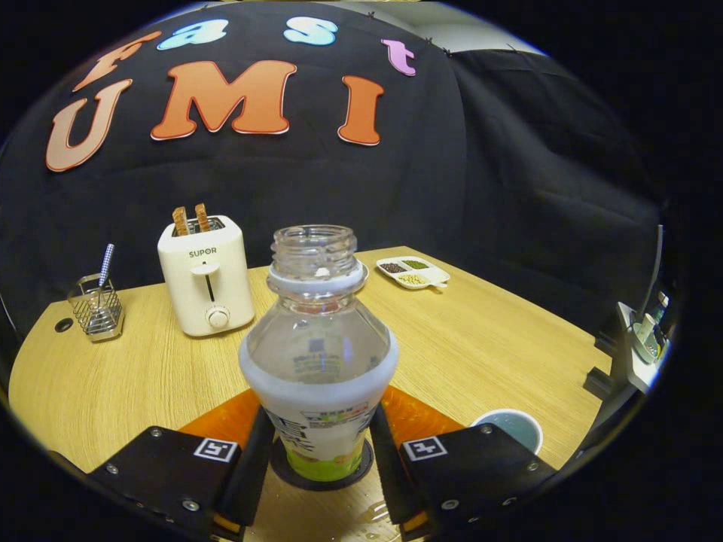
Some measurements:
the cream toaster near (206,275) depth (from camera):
24 cm.
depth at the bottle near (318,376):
7 cm.
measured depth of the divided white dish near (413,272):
59 cm.
